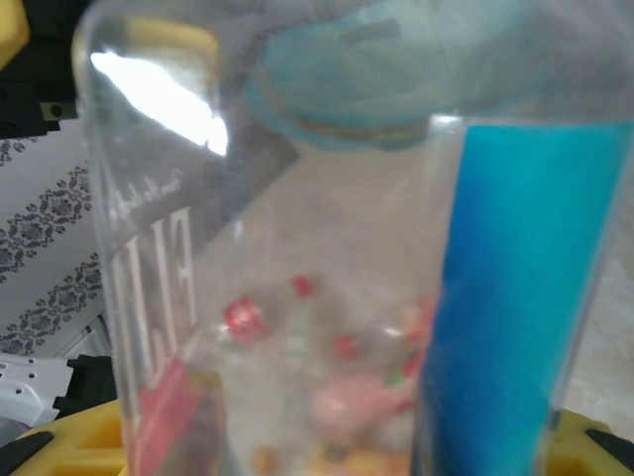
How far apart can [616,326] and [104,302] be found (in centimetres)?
81.8

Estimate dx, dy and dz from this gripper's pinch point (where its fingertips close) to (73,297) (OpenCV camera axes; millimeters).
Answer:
(-455, 67, 628)

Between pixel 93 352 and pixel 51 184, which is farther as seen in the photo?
pixel 93 352

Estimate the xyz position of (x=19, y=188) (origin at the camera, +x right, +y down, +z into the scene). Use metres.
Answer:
(-0.468, -0.084, 0.605)

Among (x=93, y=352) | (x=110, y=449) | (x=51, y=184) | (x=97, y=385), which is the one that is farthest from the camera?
(x=93, y=352)

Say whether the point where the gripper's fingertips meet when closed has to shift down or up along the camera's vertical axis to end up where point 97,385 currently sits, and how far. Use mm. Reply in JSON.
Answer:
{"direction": "down", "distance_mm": 131}

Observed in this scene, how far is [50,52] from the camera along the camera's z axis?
0.191 meters

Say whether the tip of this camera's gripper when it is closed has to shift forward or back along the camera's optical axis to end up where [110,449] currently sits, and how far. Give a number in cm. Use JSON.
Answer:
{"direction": "back", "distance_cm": 3.5}

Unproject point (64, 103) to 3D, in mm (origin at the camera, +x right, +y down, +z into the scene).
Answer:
(-136, -74, 207)

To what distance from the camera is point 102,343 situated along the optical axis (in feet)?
2.308

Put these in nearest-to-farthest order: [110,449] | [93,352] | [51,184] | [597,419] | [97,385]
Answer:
[110,449]
[597,419]
[97,385]
[51,184]
[93,352]

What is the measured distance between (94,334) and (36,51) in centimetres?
67.1

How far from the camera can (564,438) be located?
0.203 feet

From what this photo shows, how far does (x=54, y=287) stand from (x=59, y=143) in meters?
0.257

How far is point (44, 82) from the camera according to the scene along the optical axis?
19.3 cm

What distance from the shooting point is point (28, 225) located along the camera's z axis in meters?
0.631

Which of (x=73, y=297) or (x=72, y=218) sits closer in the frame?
(x=72, y=218)

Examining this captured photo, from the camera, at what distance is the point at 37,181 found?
0.617 metres

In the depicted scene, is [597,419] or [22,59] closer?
[22,59]

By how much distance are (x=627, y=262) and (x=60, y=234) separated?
0.821m

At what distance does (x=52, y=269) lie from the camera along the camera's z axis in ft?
2.229

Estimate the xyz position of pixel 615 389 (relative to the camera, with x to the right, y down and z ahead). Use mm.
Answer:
(274, 135, 354)

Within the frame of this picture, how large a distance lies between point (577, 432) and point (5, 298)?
32.26 inches

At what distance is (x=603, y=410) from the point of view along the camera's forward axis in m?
0.348

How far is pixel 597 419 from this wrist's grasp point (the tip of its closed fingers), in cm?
37.6

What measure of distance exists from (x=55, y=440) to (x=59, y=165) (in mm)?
699

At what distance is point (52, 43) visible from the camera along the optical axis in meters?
0.192
